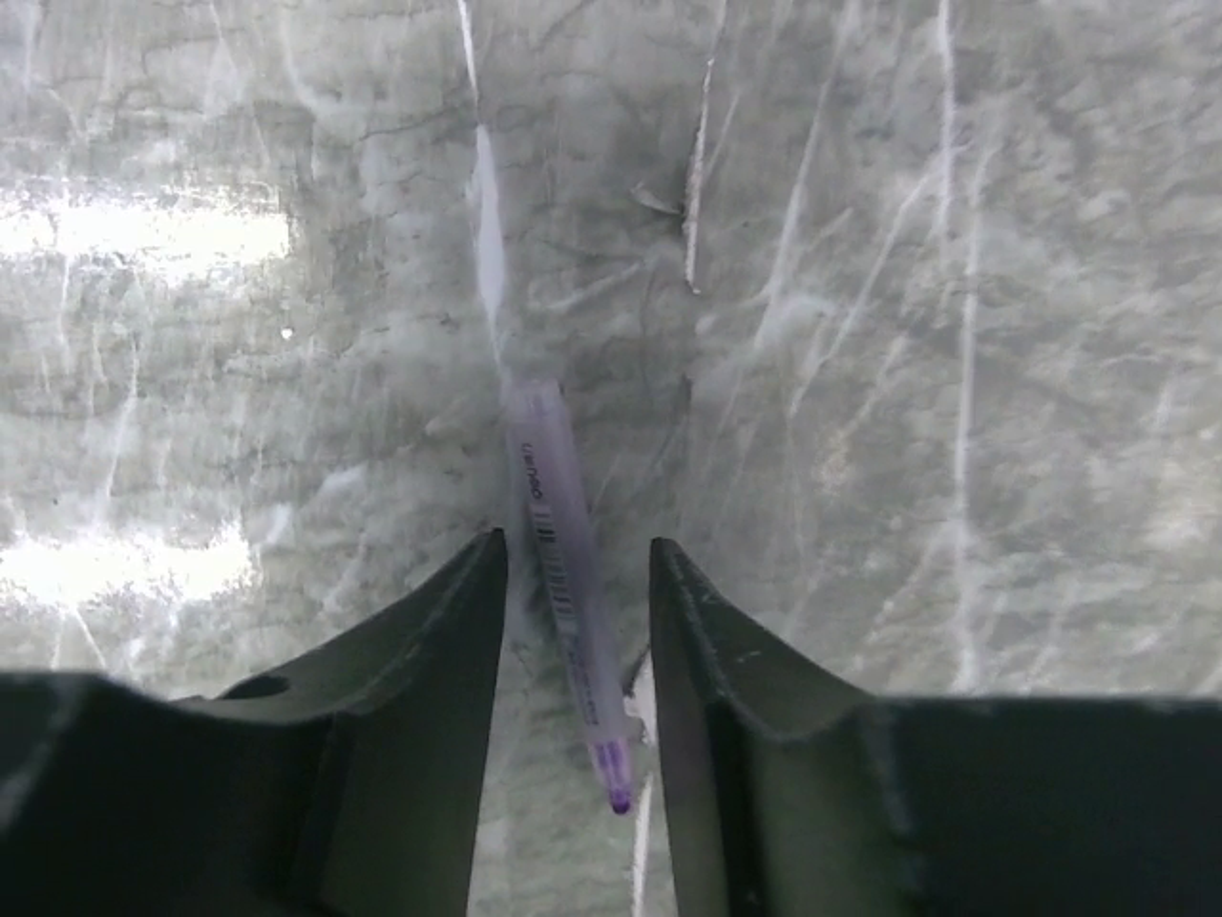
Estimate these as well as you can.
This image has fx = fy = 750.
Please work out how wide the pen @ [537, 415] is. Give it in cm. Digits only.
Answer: 1.1
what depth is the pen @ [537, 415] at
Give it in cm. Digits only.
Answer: 14.5
